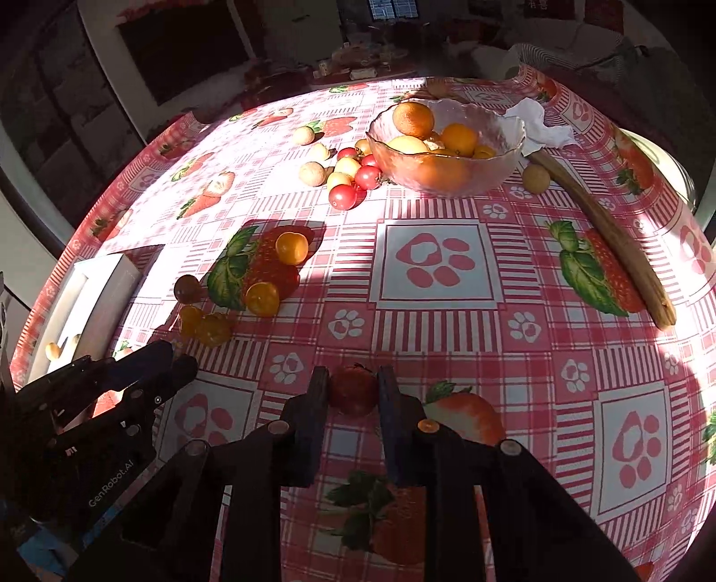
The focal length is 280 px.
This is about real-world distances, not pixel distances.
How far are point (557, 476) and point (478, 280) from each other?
0.116m

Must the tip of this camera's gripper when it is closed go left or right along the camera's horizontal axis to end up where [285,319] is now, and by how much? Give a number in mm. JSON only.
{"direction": "left", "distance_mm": 40}

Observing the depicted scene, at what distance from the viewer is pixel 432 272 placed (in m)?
0.156

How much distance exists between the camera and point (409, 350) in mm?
134

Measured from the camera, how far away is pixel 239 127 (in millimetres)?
434

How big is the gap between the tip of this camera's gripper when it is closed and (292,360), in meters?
0.037

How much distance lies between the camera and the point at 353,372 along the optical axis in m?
0.111

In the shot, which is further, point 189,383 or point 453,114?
point 453,114

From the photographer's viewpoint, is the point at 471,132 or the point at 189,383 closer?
the point at 189,383

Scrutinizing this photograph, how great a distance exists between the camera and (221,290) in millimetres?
186

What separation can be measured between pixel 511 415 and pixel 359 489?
0.253 feet

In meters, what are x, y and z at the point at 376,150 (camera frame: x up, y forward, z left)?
(0.108, 0.170, -0.018)

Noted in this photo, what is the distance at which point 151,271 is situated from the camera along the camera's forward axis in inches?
8.94

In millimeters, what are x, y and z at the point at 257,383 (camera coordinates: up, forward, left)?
(-43, 142, 51)

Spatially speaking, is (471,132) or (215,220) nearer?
(471,132)

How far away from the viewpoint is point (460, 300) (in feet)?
0.465

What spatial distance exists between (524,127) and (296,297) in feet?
0.681

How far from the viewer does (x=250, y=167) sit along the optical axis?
294 millimetres

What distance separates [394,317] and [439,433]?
8.2cm

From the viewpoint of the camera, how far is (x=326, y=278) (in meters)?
0.170

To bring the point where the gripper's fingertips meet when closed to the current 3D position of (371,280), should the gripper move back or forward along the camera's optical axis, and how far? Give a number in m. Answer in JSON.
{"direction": "forward", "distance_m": 0.032}

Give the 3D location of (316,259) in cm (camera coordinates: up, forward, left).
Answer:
(3.1, 18.0, 2.3)

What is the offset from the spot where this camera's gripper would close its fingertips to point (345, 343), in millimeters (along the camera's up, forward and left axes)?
(17, 14, 4)

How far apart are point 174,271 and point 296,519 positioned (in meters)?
0.222

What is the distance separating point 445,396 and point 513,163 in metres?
0.157
